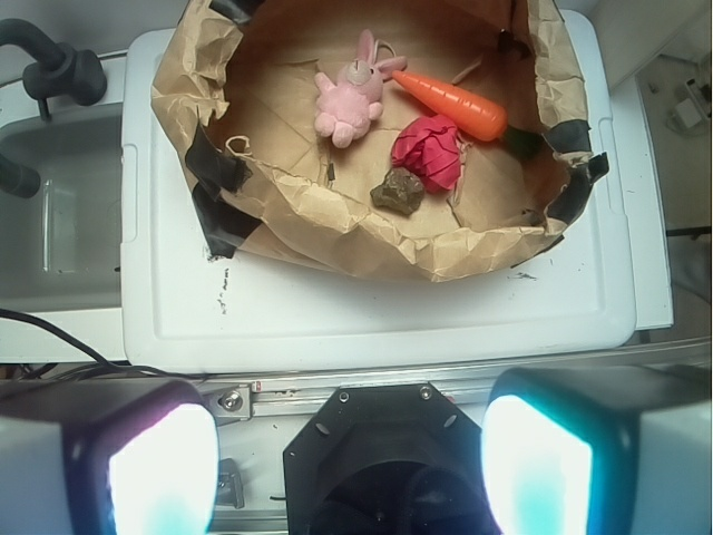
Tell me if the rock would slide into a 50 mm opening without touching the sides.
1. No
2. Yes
2
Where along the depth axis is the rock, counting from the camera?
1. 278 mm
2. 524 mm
1
